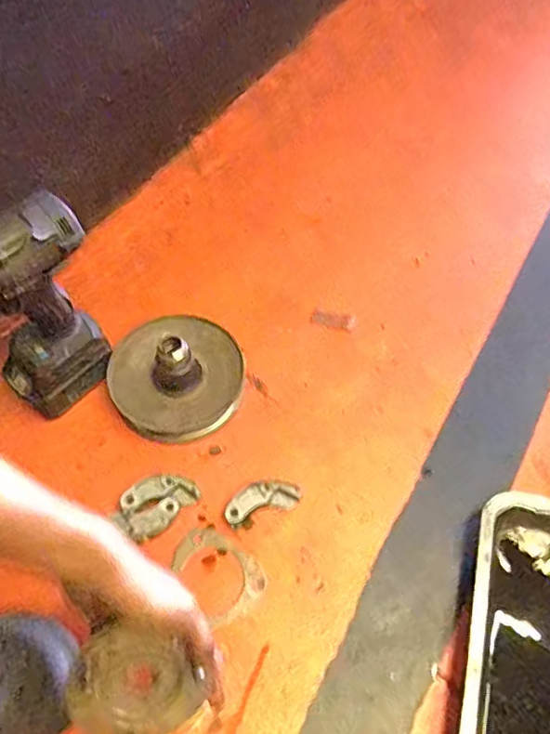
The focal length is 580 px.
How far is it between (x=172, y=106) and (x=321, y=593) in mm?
930

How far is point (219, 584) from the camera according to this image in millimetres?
599

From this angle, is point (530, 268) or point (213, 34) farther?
point (213, 34)

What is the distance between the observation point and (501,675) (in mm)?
567

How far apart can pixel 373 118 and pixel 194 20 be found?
0.36 metres

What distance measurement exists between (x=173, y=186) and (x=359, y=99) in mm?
392

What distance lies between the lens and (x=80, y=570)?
394mm

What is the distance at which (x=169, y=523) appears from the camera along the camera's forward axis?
2.042 ft

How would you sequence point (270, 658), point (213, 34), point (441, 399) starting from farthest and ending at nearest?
point (213, 34), point (441, 399), point (270, 658)

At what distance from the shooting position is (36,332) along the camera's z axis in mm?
644

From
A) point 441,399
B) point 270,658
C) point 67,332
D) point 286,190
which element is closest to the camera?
point 270,658

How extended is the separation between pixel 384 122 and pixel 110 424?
715 millimetres

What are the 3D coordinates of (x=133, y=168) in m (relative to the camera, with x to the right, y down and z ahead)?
(-0.273, -0.383, 1.119)

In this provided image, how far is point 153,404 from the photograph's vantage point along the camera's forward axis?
0.69 meters

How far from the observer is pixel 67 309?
63.2 centimetres

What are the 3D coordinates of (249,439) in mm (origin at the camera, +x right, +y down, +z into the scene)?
(-30, 85, 686)

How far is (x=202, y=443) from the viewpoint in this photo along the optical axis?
682 millimetres

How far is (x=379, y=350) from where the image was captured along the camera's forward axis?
0.77m

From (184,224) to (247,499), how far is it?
44.8 centimetres

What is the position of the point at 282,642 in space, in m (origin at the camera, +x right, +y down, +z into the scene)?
(0.008, 0.272, 0.573)

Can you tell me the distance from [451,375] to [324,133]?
0.51 m

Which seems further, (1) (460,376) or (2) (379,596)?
(1) (460,376)

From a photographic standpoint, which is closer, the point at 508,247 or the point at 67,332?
the point at 67,332
